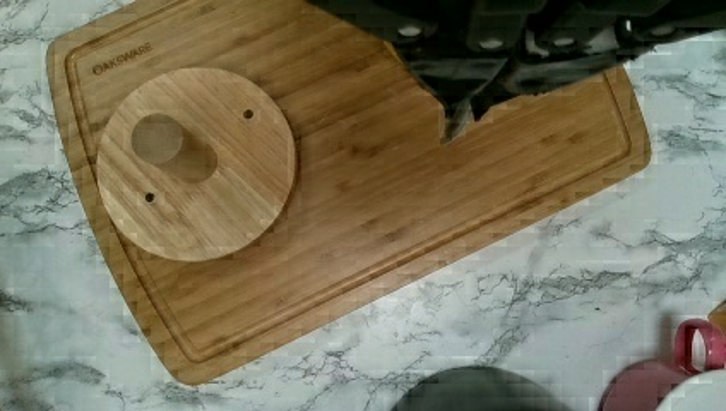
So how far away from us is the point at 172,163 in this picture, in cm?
32.2 cm
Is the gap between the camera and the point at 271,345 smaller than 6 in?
no
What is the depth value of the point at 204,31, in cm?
42.3 cm
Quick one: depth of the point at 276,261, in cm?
39.5 cm
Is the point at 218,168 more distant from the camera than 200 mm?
yes
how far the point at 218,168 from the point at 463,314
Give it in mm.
213 mm
